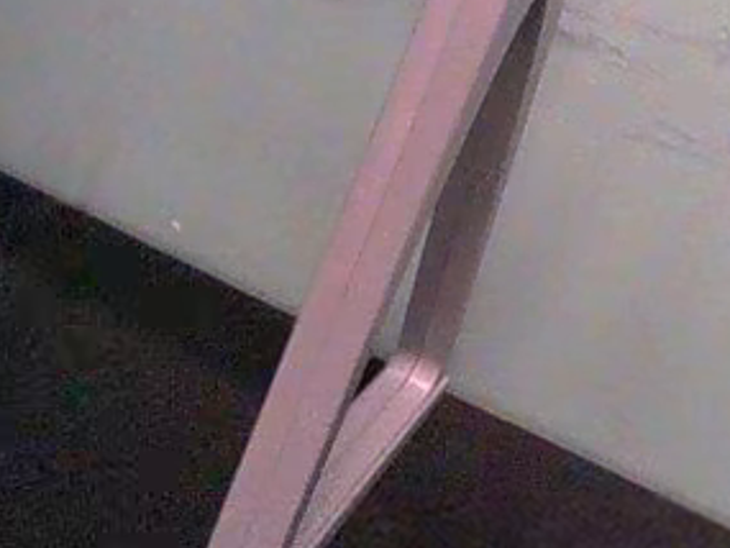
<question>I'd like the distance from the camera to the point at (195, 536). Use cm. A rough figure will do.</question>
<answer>about 33 cm</answer>
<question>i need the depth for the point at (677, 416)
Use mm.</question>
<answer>about 416 mm</answer>
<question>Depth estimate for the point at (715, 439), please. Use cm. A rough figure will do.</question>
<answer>about 41 cm</answer>
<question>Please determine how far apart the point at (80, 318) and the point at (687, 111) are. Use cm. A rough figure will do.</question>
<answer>about 25 cm</answer>
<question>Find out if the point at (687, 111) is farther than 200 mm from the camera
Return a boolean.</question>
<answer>true</answer>
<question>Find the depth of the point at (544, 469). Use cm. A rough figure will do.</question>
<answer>about 41 cm</answer>
